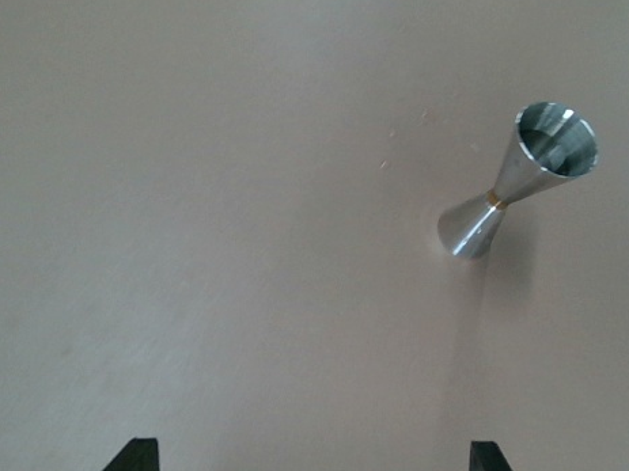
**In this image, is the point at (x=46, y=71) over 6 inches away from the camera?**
Yes.

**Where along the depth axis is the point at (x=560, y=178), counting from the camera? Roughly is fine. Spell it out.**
Ten inches.

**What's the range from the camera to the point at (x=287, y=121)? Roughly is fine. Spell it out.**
Fifteen inches.

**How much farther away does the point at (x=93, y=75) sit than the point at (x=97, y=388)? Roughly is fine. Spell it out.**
Three inches.

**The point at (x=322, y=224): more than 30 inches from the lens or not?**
No.

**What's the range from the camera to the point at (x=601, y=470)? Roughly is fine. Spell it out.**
Twelve inches.

